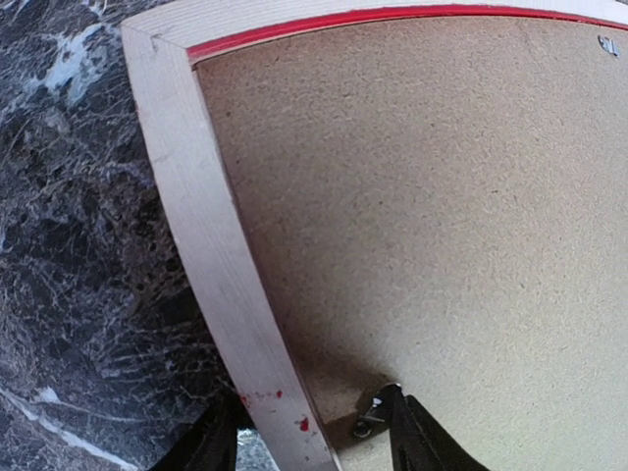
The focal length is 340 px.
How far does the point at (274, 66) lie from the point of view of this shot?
~3.2 inches
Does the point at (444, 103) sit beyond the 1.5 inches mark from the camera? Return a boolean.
true
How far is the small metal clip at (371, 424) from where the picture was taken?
~3.8 inches
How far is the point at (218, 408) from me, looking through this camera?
~3.3 inches
